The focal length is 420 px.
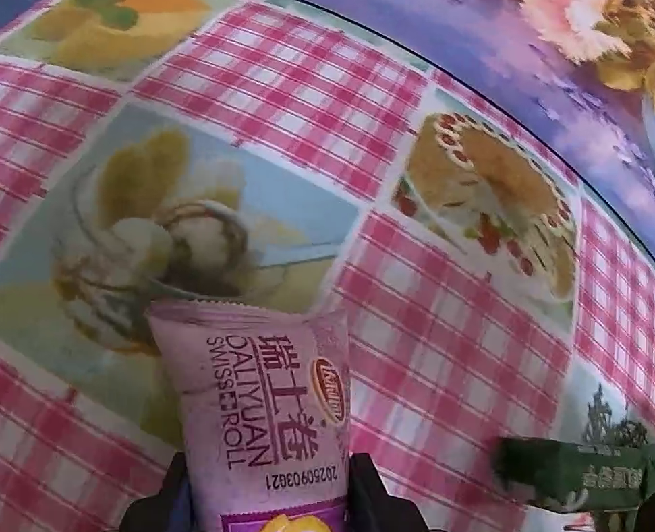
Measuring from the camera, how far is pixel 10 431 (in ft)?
0.32

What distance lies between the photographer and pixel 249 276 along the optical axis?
14.6cm

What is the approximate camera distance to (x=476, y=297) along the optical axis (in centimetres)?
17.4

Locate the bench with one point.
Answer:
(1, 164)

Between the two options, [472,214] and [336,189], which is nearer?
[336,189]

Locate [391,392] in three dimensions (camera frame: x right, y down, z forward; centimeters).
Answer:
(2.4, 4.5, 14.4)

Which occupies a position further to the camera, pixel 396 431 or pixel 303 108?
pixel 303 108

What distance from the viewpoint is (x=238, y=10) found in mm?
220

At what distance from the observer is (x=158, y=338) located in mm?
100

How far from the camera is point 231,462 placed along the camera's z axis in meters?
0.09

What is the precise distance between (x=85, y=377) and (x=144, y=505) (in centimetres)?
5.8

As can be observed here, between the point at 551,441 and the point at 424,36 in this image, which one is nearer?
the point at 551,441

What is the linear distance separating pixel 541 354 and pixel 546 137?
0.16 meters

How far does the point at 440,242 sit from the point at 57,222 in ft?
0.52

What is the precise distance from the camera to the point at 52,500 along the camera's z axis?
9.3 centimetres

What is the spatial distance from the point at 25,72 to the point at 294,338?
0.661ft

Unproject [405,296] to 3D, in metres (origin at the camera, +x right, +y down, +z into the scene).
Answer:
(0.031, 0.011, 0.163)

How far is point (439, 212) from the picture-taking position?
0.614ft

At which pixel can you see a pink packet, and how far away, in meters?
(264,428), 0.090 meters
